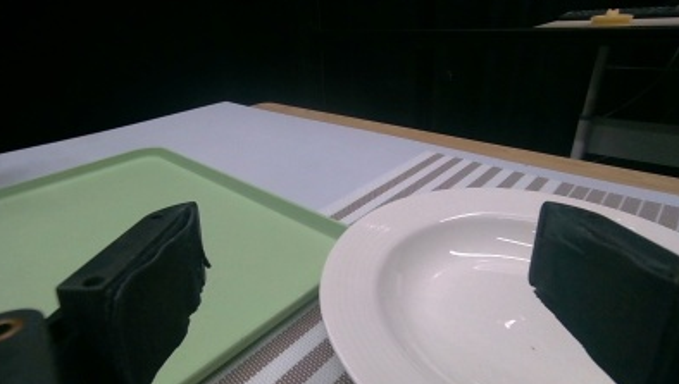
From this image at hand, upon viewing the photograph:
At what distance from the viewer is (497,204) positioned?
0.888ft

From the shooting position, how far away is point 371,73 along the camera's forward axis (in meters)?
1.742

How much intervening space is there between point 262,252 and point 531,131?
2019 millimetres

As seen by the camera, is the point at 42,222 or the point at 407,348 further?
the point at 42,222

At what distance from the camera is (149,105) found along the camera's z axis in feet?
2.881

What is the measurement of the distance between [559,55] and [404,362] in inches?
79.62

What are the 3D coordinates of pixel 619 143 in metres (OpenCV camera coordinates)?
(1.060, -0.183, 1.431)

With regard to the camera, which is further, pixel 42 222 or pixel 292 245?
pixel 42 222

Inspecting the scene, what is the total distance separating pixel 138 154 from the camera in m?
0.487

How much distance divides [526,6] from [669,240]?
1.995 metres

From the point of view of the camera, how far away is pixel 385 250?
230mm

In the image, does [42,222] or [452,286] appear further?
[42,222]

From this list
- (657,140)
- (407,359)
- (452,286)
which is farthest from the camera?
(657,140)

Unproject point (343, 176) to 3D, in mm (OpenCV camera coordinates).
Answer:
(4, -17, 409)

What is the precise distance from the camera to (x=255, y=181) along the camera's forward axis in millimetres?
411

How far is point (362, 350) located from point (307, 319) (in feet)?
0.228

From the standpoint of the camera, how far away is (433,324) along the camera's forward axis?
0.204 meters

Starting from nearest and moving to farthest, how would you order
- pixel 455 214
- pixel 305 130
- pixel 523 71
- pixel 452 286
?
pixel 452 286 → pixel 455 214 → pixel 305 130 → pixel 523 71

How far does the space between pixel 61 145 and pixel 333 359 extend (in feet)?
1.954

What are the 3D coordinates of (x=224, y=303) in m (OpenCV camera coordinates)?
(-0.072, 0.070, 0.233)

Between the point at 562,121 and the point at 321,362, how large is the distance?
6.613 ft

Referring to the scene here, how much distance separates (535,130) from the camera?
1.945 m

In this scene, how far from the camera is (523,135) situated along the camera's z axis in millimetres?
1998
